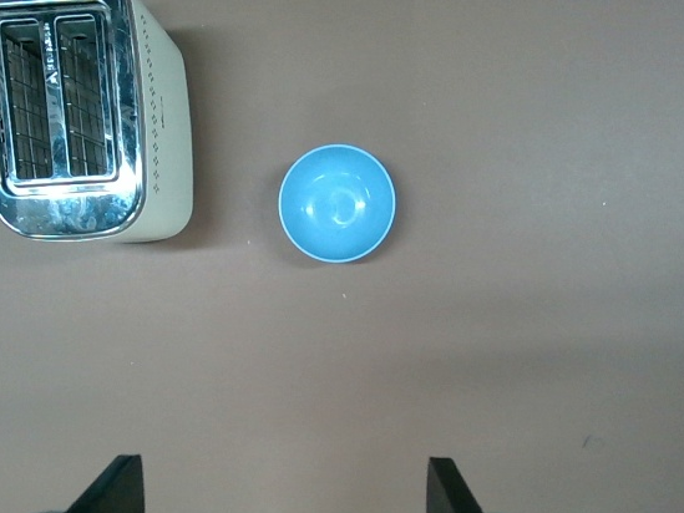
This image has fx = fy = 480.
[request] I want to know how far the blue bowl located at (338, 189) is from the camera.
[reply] The camera is 0.585m from the blue bowl located at (338, 189).
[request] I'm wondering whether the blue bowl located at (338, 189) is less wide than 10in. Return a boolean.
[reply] true
